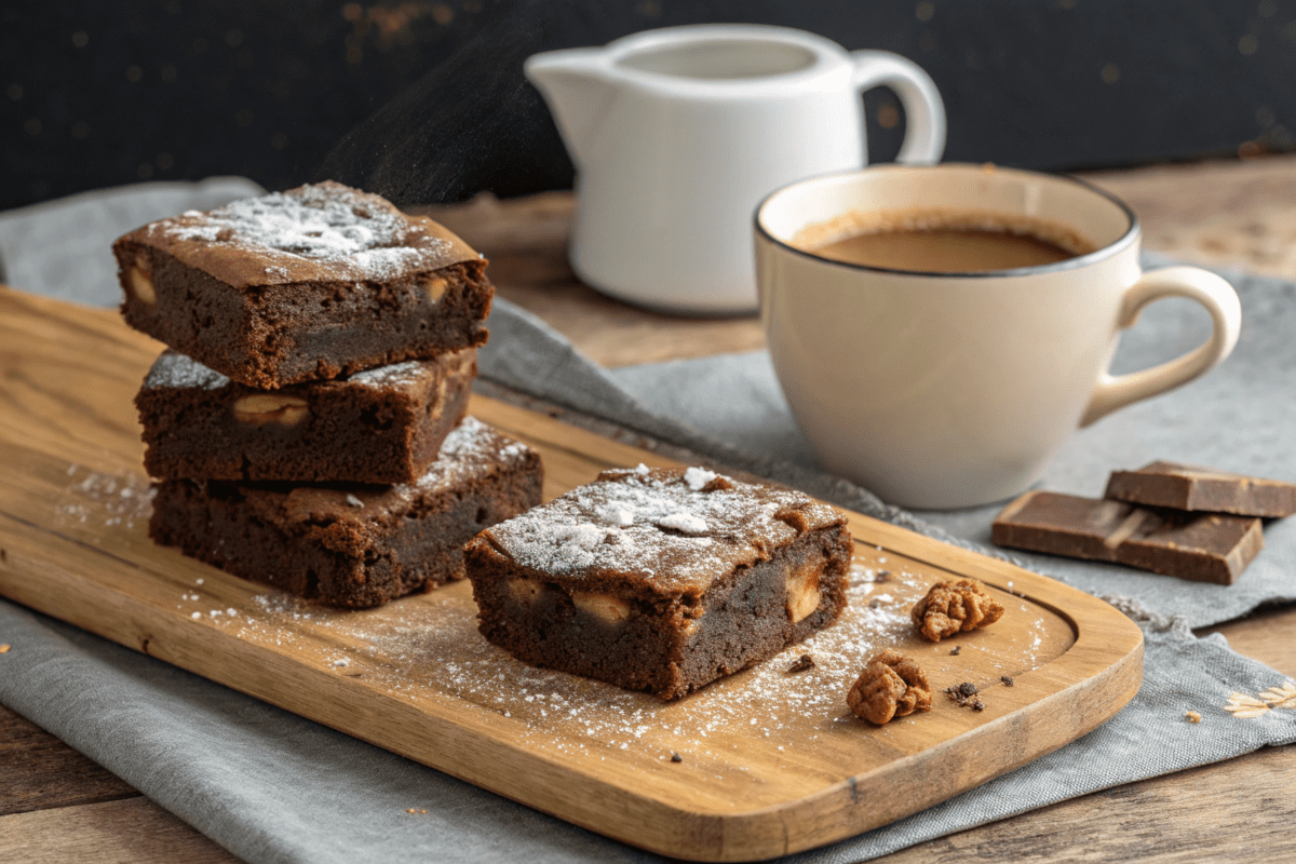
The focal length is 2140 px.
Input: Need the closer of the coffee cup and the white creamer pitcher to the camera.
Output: The coffee cup.
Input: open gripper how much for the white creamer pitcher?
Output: 0.107 m.
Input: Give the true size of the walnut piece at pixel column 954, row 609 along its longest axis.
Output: 0.018 m.
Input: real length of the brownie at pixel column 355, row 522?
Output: 0.085 m.
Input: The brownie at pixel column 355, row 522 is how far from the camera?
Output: 0.462 m.
